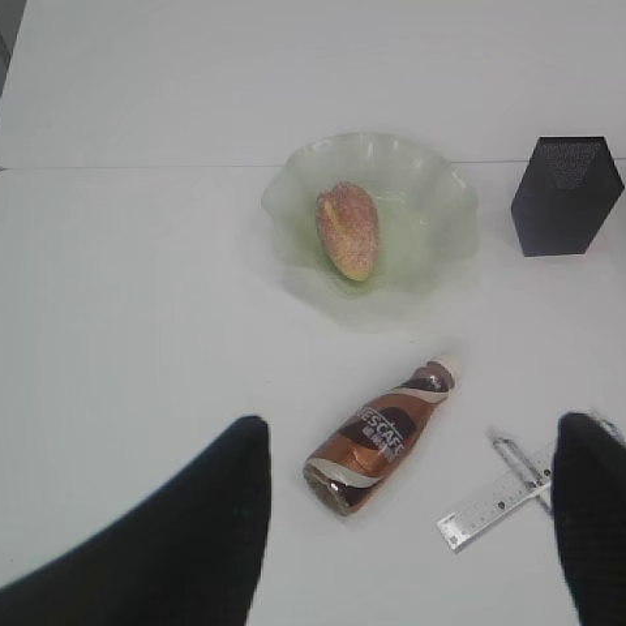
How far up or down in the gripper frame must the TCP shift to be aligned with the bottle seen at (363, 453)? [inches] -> 8.9 in down.
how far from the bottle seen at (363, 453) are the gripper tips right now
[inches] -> ~15.6 in.
